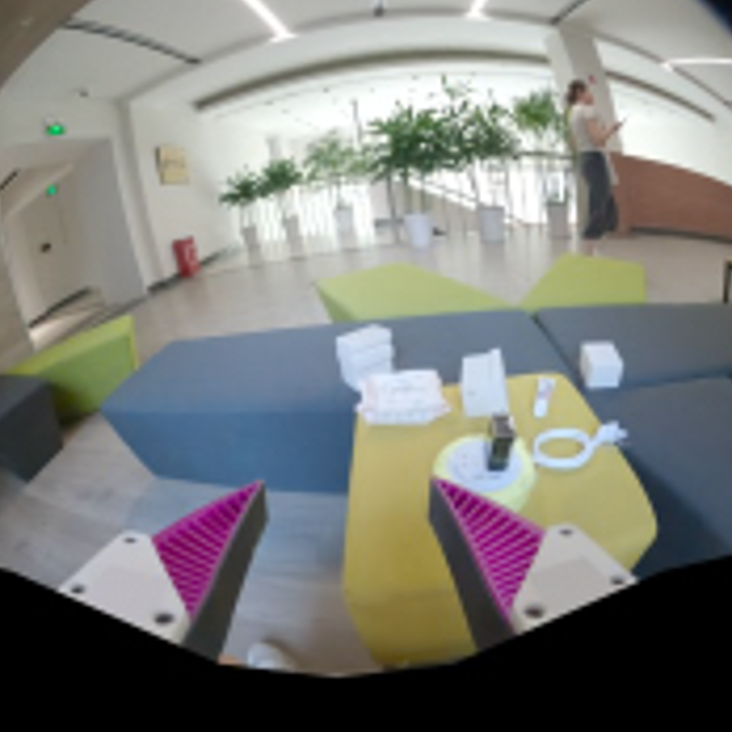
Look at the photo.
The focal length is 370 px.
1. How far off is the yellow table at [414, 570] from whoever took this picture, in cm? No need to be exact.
38 centimeters.
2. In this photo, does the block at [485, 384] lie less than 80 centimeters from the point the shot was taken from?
Yep.
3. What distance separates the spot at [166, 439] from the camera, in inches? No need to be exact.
37 inches.
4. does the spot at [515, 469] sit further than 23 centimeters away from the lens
Yep.
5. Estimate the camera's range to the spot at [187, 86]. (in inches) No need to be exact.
154 inches.
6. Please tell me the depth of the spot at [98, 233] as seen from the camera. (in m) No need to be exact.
4.00 meters.
